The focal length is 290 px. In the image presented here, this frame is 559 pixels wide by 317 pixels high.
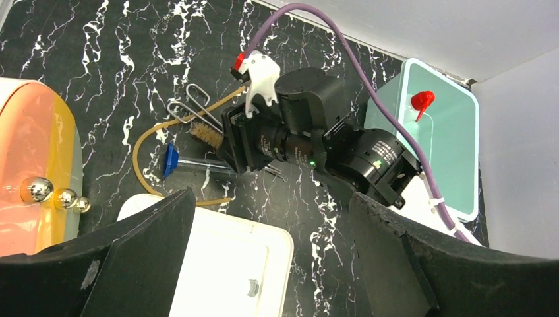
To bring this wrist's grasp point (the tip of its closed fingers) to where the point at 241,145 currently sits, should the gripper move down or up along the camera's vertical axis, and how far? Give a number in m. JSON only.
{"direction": "up", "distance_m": 0.039}

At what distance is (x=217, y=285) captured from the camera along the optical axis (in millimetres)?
466

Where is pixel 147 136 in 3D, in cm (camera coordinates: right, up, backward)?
(-21.4, 4.2, -47.8)

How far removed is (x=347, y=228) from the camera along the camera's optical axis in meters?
0.591

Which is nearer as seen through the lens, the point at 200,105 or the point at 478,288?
the point at 478,288

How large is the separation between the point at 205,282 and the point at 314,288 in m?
0.204

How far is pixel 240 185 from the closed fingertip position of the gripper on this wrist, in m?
0.380

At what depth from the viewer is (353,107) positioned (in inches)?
26.51

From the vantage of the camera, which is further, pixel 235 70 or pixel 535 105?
pixel 535 105

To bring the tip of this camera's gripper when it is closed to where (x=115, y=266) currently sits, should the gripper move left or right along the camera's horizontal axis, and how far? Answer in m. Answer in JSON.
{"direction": "left", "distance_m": 0.041}

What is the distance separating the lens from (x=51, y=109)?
0.280m

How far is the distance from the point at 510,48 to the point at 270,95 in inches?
30.16

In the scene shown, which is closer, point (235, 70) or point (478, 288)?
point (478, 288)

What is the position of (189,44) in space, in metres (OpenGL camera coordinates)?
(-0.165, 0.226, -0.550)

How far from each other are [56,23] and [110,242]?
56.1cm

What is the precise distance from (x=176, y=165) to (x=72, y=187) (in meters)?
0.144

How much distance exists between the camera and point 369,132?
30.6cm

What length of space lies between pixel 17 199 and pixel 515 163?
997 millimetres

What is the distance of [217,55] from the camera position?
1.861 feet

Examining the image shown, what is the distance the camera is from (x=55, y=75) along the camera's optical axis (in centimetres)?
44.9

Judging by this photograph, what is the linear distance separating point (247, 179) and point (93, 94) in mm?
295

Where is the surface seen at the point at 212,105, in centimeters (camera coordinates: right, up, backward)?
(-11.7, 10.5, -53.7)

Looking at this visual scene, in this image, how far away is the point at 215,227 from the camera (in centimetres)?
48.2

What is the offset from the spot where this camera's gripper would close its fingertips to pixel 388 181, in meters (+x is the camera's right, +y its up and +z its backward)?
(0.115, -0.003, -0.131)

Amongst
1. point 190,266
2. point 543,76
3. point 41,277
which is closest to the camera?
point 41,277

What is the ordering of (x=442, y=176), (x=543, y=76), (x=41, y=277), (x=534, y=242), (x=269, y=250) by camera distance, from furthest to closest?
(x=543, y=76), (x=534, y=242), (x=442, y=176), (x=269, y=250), (x=41, y=277)

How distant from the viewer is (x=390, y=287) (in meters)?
0.097
